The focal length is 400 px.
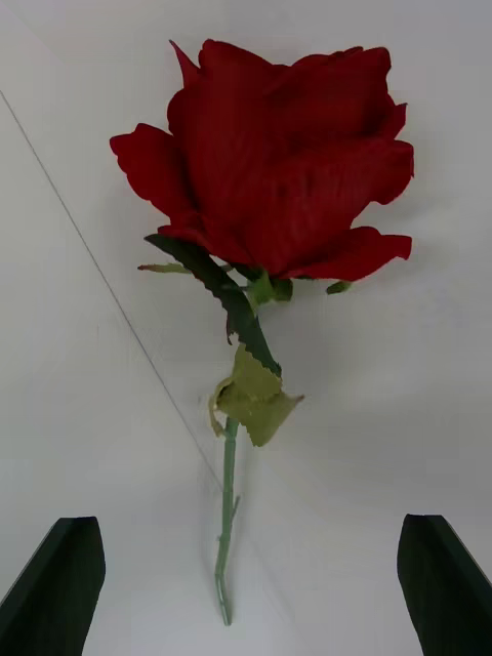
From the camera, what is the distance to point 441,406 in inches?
7.47

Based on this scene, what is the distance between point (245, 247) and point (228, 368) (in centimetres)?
8.8

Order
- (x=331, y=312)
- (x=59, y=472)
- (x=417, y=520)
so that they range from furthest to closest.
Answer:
(x=59, y=472) > (x=331, y=312) > (x=417, y=520)

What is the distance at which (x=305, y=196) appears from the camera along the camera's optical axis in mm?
99

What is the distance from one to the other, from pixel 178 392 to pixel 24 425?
0.09 meters

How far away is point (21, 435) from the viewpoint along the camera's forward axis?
212 millimetres

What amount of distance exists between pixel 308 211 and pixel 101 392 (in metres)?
0.14

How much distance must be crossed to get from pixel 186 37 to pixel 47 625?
6.79 inches

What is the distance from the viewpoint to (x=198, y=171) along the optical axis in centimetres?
10.5

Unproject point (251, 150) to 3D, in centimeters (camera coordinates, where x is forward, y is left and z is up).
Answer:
(9.5, -0.3, 4.3)

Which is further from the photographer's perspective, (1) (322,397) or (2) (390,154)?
(1) (322,397)

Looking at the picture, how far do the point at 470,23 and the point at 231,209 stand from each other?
110 millimetres

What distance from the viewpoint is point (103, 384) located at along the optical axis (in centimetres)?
19.6

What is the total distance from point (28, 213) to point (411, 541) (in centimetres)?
17.7

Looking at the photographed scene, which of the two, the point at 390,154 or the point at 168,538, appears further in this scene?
the point at 168,538

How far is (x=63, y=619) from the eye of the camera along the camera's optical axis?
8.4 centimetres

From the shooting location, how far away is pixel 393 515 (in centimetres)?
21.8

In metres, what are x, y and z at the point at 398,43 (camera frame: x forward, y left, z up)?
(0.136, -0.054, 0.098)

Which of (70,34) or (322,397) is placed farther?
(322,397)

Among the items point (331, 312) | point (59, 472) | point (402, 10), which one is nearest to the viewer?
point (402, 10)

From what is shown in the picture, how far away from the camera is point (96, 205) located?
6.43 inches

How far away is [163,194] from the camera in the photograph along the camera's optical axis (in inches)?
4.29

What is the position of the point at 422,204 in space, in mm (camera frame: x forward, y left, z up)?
(156, -71, 49)
